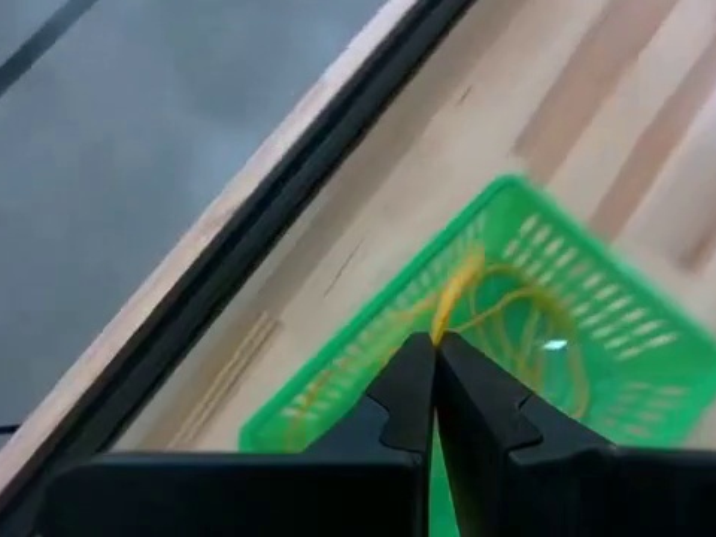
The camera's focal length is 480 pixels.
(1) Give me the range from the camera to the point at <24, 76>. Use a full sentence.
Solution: The point at <24, 76> has a depth from the camera of 131.5 cm.
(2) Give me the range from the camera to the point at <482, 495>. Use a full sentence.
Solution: The point at <482, 495> has a depth from the camera of 6.8 cm.
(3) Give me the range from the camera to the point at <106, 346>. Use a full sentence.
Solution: The point at <106, 346> has a depth from the camera of 24.6 cm.
